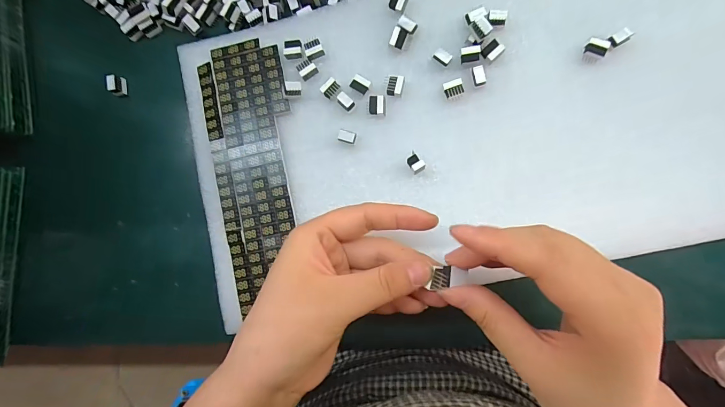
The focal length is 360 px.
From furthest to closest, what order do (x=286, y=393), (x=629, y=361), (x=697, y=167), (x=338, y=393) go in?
(x=338, y=393)
(x=697, y=167)
(x=286, y=393)
(x=629, y=361)

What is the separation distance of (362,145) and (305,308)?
12.3 centimetres

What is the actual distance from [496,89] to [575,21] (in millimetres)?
67

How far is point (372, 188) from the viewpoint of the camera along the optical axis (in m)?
0.252

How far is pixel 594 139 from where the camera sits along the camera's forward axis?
0.240 meters

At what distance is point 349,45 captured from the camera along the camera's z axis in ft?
0.835

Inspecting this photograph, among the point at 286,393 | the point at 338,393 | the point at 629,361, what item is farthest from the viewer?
the point at 338,393

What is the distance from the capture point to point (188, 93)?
0.870 feet

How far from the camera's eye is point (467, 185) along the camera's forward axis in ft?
0.807

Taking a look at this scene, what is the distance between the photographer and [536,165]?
0.242m

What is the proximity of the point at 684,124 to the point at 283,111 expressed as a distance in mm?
266

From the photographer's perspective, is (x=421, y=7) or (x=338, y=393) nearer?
(x=421, y=7)

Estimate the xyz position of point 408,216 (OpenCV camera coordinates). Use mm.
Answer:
(26, 7, 205)

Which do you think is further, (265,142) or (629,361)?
(265,142)

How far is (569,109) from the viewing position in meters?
0.240

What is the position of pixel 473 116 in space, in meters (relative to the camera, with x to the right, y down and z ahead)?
(0.075, -0.059, 0.245)

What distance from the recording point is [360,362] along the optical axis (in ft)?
1.062

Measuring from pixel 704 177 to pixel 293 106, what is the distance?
0.899ft

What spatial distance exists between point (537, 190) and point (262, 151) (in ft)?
0.617

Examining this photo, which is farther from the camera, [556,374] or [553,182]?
[553,182]

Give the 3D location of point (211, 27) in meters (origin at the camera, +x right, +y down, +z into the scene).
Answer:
(-0.115, -0.135, 0.278)

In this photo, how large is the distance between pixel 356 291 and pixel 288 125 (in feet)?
0.438

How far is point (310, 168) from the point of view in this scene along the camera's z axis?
0.254 meters
